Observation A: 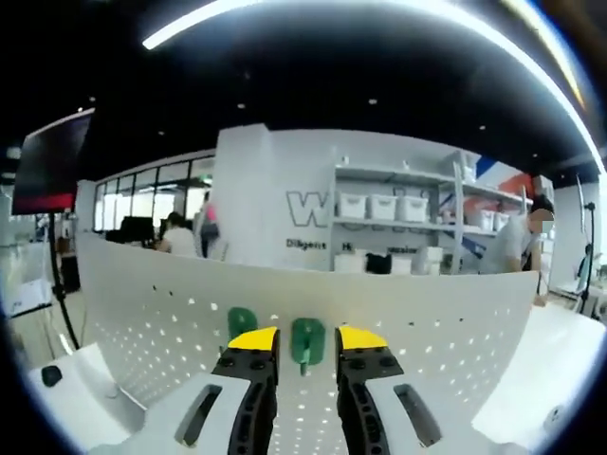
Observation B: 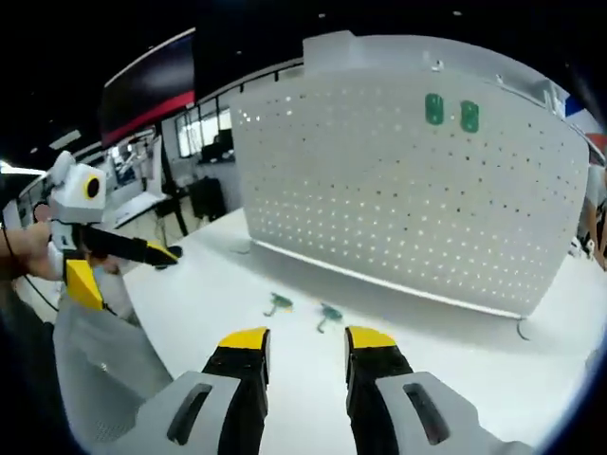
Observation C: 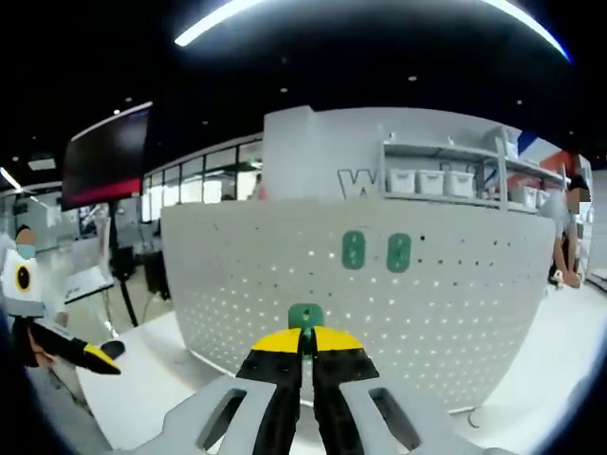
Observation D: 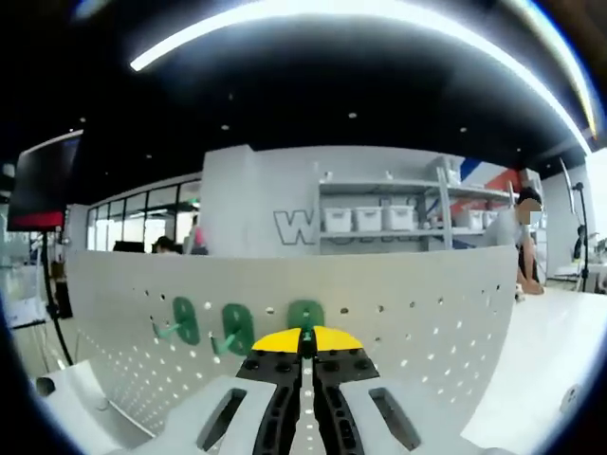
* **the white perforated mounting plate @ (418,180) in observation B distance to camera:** 9.7 in
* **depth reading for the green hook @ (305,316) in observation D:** 5.1 in
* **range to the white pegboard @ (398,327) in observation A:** 5.1 in
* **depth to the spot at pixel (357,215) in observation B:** 13.0 in
